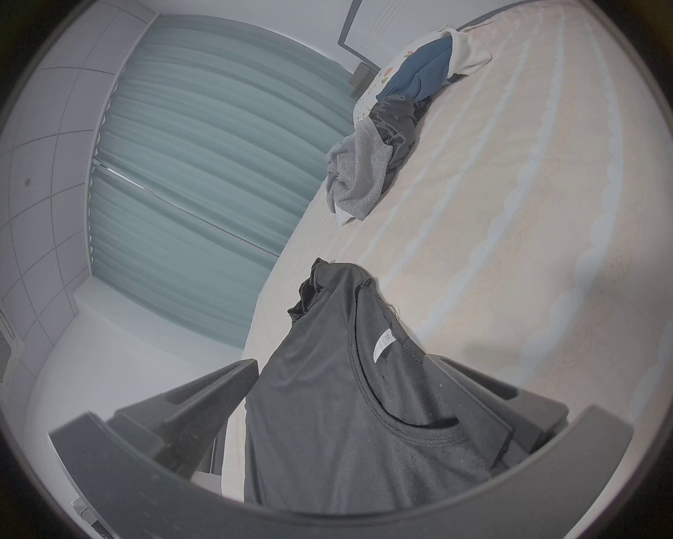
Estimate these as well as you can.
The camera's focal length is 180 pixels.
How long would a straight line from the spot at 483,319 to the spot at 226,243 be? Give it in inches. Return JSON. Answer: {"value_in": 72.6}
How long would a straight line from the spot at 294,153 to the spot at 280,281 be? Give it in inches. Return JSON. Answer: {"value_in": 42.2}
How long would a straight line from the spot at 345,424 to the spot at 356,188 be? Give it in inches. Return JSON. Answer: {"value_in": 13.1}
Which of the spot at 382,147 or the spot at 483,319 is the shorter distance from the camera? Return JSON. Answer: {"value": "spot at 483,319"}
